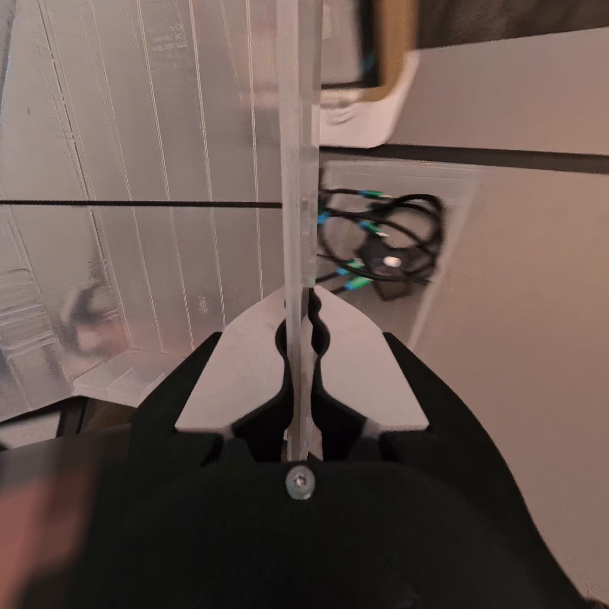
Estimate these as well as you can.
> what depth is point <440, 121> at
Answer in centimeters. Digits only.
41.9
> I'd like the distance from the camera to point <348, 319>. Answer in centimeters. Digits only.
10.1
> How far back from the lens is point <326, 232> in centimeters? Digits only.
51.2
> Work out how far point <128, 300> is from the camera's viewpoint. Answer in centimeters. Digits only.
21.5
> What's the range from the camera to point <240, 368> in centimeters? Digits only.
8.1
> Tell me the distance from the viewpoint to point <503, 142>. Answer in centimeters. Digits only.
37.5
